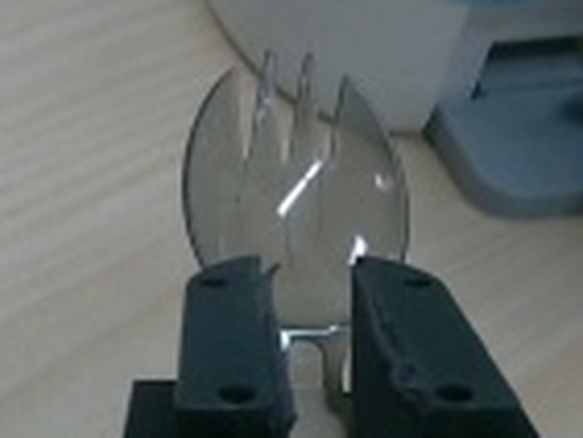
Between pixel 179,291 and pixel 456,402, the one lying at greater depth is pixel 179,291.
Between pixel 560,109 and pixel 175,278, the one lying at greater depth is pixel 560,109.
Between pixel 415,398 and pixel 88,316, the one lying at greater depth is pixel 88,316.
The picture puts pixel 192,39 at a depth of 0.291m.
